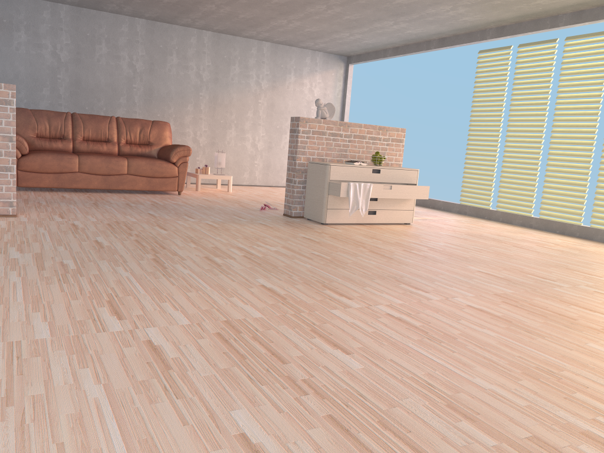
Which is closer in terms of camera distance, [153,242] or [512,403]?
[512,403]

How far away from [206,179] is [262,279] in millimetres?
6146

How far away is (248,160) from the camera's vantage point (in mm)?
9114

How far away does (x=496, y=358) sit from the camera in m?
2.03

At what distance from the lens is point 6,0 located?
7033 mm

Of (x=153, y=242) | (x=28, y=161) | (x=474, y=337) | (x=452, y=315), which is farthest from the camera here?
(x=28, y=161)

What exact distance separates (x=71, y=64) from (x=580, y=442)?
311 inches

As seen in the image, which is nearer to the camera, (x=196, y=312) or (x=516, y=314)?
(x=196, y=312)

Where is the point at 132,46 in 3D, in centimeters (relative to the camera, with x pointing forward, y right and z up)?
(790, -256, 271)

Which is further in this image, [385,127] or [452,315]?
[385,127]

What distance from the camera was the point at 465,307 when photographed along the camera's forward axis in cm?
270

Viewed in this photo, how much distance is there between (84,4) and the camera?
287 inches

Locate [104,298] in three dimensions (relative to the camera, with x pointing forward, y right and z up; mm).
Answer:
(2375, -896, -328)

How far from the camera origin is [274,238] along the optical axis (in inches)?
168

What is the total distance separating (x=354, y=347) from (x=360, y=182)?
3625 mm

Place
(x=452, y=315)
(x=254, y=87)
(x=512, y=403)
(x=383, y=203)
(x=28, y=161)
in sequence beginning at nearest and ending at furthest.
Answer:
(x=512, y=403), (x=452, y=315), (x=383, y=203), (x=28, y=161), (x=254, y=87)

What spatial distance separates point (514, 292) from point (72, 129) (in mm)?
5841

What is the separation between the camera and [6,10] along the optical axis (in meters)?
7.06

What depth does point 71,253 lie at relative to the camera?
3.18m

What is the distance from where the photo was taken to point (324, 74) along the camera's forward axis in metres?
9.55

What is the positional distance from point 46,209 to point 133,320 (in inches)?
127

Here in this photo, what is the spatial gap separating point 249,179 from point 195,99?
164 cm

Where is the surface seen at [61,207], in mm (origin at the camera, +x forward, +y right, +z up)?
(5011, -2308, 184)
